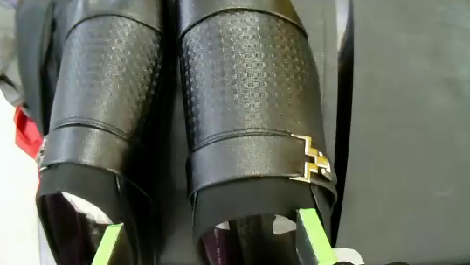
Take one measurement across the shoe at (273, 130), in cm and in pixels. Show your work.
Actual size ≈ 7.6 cm
Edges: (187, 139), (322, 126)
Apparent size = √((322 − 187)² + (139 − 126)²) = 136 px
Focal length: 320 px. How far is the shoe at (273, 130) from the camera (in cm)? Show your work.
Depth = focal length × actual size ÷ apparent size = 320 × 7.6 ÷ 136 = 17.9 cm
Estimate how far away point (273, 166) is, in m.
0.148
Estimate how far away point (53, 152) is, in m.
0.169
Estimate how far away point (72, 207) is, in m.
0.207
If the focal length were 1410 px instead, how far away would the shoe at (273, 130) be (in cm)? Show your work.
Depth = focal length × actual size ÷ apparent size = 1410 × 7.6 ÷ 136 = 78.8 cm
